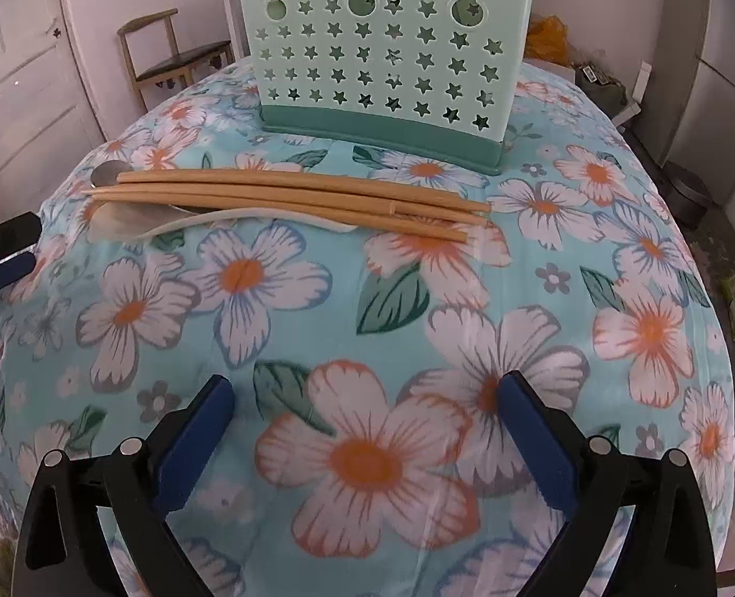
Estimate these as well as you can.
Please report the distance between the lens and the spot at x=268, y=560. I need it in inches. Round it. 3 inches
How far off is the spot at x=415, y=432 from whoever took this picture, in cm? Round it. 10 centimeters
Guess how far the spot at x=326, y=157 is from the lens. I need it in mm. 187 millimeters
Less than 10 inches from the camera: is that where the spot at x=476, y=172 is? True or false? True
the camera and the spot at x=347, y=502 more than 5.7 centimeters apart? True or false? True
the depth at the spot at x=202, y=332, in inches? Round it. 5 inches
